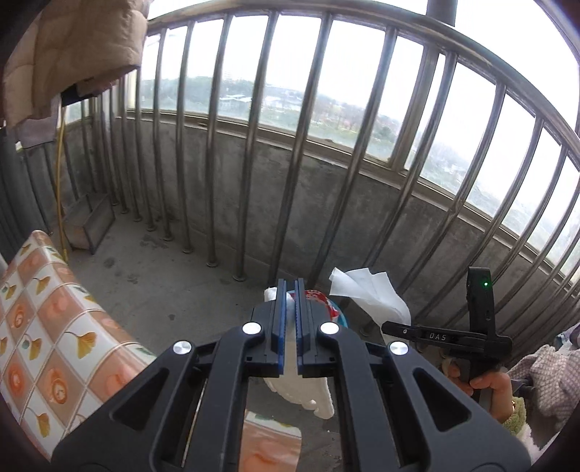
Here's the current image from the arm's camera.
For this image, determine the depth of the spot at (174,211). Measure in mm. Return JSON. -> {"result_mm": 956}
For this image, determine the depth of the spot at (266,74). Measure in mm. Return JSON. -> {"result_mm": 491}
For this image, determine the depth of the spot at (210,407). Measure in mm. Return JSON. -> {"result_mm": 41}
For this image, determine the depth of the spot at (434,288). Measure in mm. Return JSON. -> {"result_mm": 730}
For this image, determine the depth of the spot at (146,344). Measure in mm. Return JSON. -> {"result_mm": 602}
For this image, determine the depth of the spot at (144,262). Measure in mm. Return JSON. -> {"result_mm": 878}
